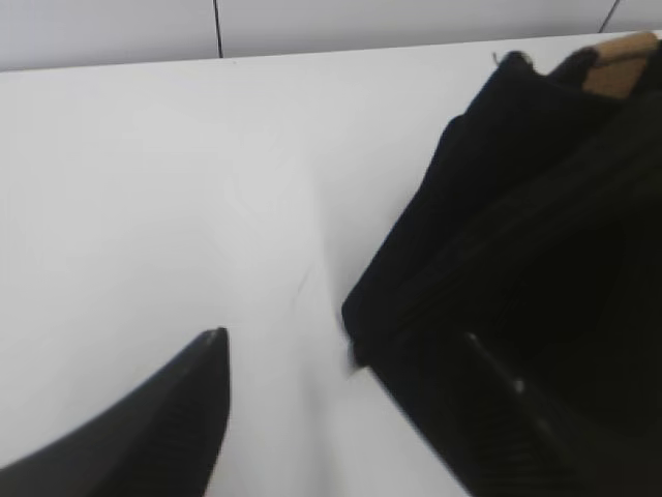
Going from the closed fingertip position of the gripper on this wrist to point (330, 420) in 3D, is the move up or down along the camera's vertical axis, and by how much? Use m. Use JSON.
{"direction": "down", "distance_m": 0.068}

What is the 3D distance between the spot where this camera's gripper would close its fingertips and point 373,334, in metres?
0.147

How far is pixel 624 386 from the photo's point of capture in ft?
0.582

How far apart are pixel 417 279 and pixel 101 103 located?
0.297m

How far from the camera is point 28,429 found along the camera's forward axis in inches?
10.08

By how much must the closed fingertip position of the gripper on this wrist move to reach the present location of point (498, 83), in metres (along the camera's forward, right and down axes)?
(0.033, 0.048, -0.076)

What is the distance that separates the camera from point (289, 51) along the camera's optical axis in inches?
18.17

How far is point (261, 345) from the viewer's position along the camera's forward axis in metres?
0.290

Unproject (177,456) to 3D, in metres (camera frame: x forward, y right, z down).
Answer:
(0.086, -0.026, 0.038)

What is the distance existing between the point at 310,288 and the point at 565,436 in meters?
0.242

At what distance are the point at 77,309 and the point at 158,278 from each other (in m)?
0.047

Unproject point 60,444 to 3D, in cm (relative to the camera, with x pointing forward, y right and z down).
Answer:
(7.3, -3.9, 3.0)

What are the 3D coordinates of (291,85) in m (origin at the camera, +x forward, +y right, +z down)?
(0.420, -0.033, -0.120)

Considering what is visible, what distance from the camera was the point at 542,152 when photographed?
0.522 ft

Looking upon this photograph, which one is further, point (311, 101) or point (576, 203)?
point (311, 101)

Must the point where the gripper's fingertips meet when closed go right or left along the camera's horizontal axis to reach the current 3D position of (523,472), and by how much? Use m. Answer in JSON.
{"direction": "right", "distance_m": 0.028}

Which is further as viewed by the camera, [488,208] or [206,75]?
[206,75]

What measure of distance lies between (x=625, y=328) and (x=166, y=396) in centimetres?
15.3

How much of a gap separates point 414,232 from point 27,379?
0.712 feet

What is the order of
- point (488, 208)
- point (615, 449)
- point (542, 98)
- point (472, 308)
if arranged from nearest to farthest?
point (615, 449), point (542, 98), point (488, 208), point (472, 308)

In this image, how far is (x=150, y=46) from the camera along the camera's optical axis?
1.395 feet

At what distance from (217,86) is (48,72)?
0.133 meters

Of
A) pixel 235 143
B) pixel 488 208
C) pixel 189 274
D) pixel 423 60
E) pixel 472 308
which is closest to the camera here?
pixel 488 208

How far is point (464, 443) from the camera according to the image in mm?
110

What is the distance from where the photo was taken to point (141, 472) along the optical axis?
70 millimetres

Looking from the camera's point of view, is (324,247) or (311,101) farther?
(311,101)

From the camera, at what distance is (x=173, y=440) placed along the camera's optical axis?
0.084 meters
